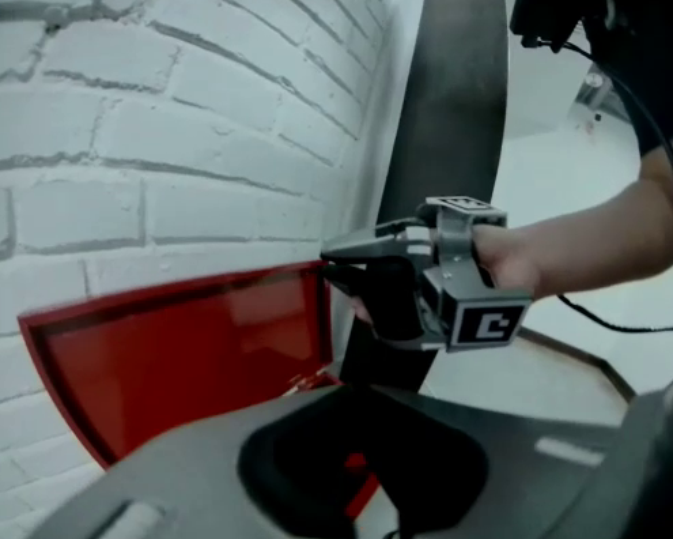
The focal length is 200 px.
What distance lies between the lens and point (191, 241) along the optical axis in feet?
0.593

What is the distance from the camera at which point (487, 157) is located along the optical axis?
288 mm

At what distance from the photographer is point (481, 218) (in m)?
0.151

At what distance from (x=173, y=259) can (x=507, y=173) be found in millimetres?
2990

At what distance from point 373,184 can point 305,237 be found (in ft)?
0.609

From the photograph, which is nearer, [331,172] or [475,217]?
[475,217]

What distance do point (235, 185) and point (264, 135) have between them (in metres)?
0.070

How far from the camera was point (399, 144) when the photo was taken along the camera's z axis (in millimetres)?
372

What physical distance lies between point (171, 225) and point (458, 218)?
25.1 centimetres

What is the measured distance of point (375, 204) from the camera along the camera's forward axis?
1.316 feet

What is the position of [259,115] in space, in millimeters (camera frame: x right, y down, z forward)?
(-88, -176, 198)

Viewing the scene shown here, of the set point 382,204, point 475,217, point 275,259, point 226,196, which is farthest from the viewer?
point 382,204

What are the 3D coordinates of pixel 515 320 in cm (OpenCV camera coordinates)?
(11.9, 3.2, 10.6)

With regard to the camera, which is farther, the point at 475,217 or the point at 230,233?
the point at 230,233

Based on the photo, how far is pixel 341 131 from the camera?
12.35 inches

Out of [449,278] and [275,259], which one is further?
[275,259]

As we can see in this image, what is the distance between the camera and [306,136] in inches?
10.30

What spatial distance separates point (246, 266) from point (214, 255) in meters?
0.045

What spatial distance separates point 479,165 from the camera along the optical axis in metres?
0.296

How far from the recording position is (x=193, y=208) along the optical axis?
17.5 centimetres

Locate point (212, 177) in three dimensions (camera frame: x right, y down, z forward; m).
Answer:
(-0.123, -0.094, 0.182)

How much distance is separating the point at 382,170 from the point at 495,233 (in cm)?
31.1

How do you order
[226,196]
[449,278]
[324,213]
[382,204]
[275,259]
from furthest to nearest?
[382,204] > [324,213] > [275,259] > [226,196] > [449,278]
